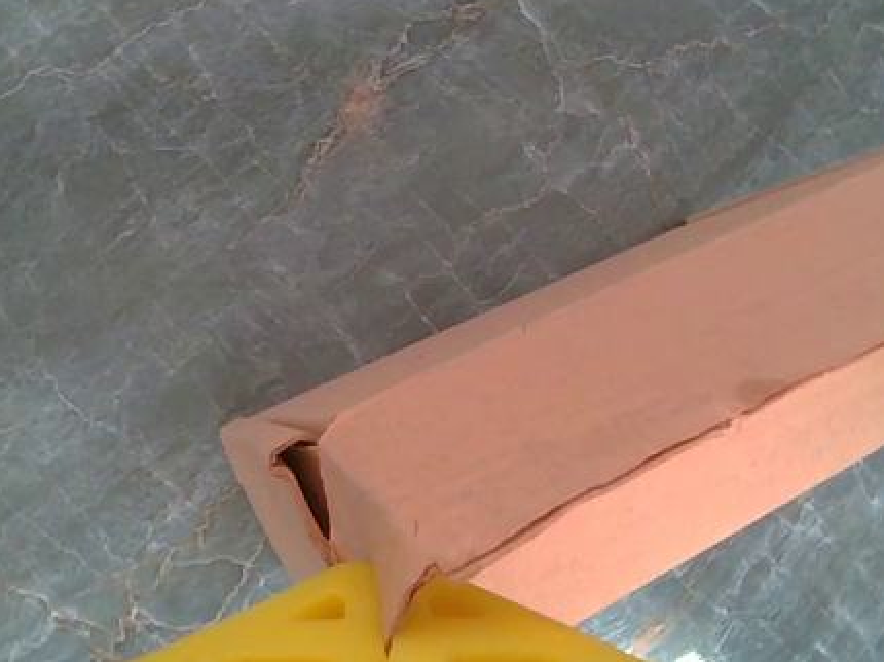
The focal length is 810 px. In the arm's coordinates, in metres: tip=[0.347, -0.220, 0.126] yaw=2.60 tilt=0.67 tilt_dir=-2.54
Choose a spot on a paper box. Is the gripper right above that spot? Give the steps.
Paper box: pixel (558, 449)
Spot straight below the gripper: (250, 514)
Gap right in the image ≈ 0.017 m
Gap up in the image ≈ 0.018 m
Image right, in the arm's axes = (cos(yaw), sin(yaw)) = (cos(2.60), sin(2.60)) = (-0.857, 0.516)
Image up, in the arm's axes = (-sin(yaw), cos(yaw)) = (-0.516, -0.857)
Move = gap right × image right + gap up × image up = 0.017 × (-0.857, 0.516) + 0.018 × (-0.516, -0.857) = (-0.024, -0.007) m
New position = tip + move = (0.347, -0.220) + (-0.024, -0.007) = (0.323, -0.227) m
Length of the move = √((-0.024)² + (-0.007)²) = 0.025 m
Lined up (within 0.02 m)? 0.025 ≥ 0.02, so no
